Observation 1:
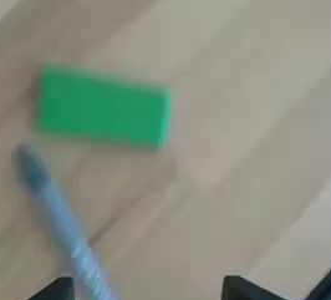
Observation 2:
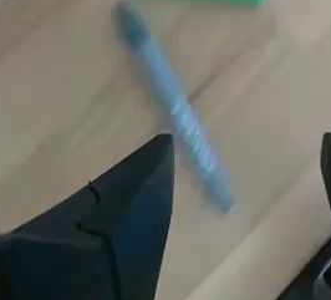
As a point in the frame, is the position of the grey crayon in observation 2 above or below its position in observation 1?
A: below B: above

B

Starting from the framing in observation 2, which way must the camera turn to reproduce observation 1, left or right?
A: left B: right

B

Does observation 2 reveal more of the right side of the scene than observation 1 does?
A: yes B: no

B

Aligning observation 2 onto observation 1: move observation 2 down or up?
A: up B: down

B

